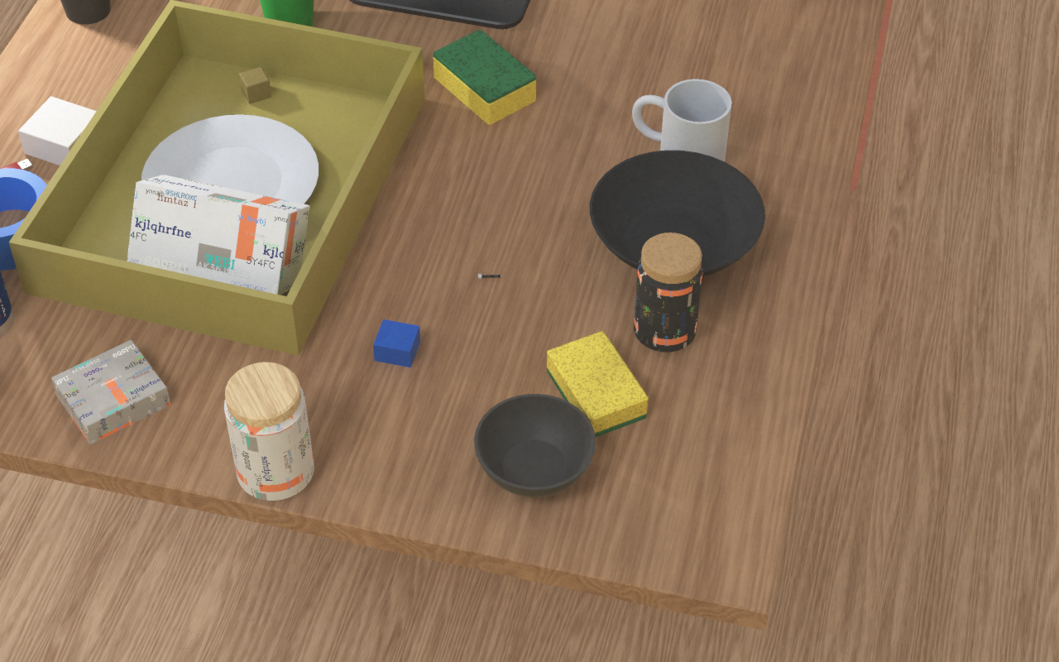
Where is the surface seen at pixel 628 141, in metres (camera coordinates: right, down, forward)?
(0.110, -0.211, 2.024)

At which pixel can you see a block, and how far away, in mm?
(255,85), 2041 mm

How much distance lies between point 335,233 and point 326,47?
0.966 ft

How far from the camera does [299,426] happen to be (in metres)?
1.635

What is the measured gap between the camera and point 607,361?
1.769m

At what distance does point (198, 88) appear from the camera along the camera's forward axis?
207.5 cm

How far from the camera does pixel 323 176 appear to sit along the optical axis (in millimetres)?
1979

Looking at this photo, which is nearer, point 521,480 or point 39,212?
point 521,480

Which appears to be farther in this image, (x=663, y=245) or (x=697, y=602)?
(x=663, y=245)

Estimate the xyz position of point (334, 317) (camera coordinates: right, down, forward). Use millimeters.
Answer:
(-198, -14, 1847)

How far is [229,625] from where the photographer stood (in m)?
2.556

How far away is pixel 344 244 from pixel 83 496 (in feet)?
3.283

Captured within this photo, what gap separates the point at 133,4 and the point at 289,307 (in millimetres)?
607

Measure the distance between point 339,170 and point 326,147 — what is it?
0.041 m

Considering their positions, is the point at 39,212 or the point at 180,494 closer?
the point at 180,494

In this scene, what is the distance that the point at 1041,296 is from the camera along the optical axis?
2979 millimetres

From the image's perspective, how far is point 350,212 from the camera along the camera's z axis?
1880mm

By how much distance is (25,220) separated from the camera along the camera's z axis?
6.008 ft
